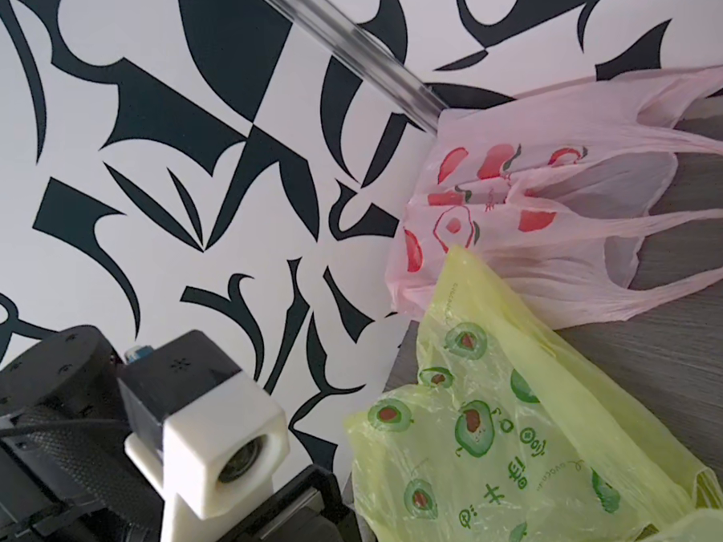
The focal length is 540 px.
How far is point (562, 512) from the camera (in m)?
0.465
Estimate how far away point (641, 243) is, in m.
0.496
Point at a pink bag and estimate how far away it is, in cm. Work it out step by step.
Pixel: (544, 175)
Opposite edges: (583, 84), (612, 320)
Size in the image = √((612 − 583)² + (320 − 84)²) = 238 px
True size ≈ 23.3 cm
Distance from the camera = focal length × true size ÷ size in the image = 540 × 23.3 ÷ 238 = 52.9 cm
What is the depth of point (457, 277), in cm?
59.9
